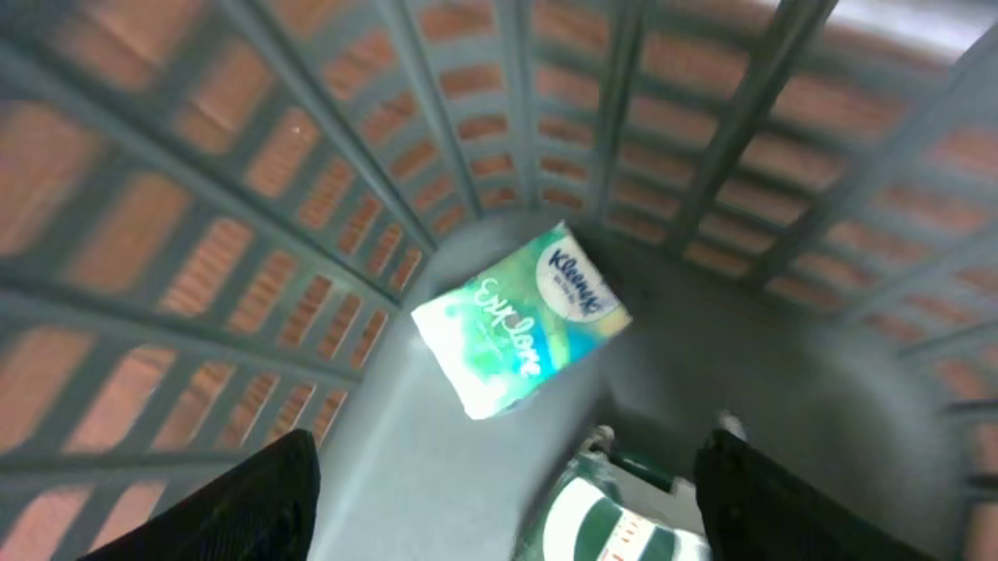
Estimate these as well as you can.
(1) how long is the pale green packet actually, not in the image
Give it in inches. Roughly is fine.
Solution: End to end, the pale green packet spans about 3 in.
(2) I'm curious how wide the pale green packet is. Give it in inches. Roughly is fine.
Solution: The width across the pale green packet works out to 2 in.
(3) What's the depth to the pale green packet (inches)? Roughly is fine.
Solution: The distance from the camera to the pale green packet comes out to 8 in.
